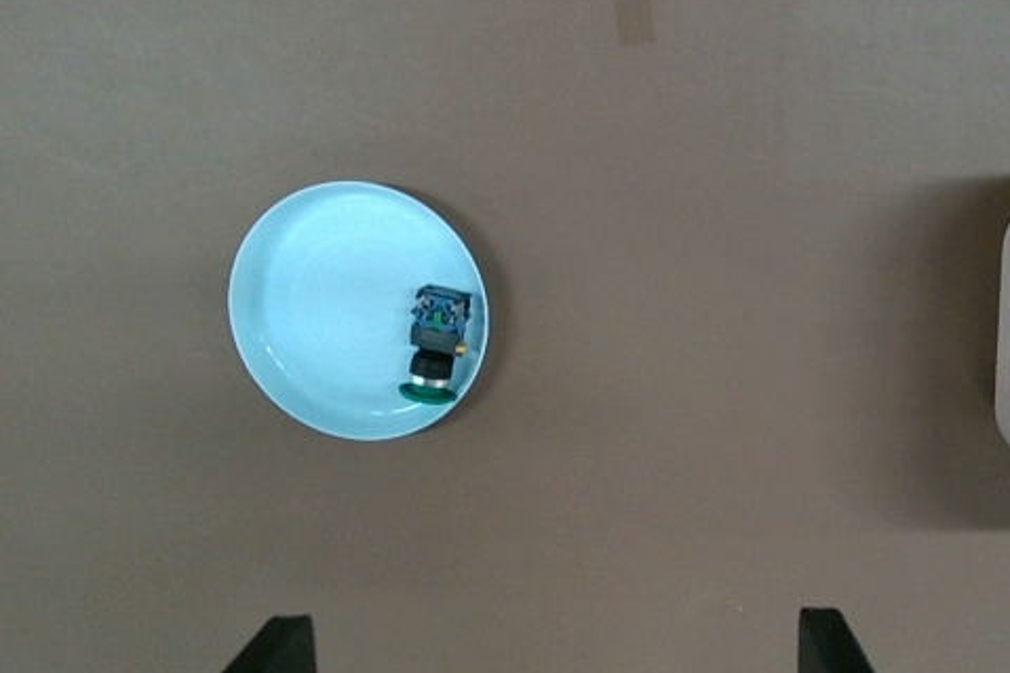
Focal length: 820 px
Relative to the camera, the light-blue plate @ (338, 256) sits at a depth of 57.7 centimetres.
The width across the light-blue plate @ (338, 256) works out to 18.7 centimetres.
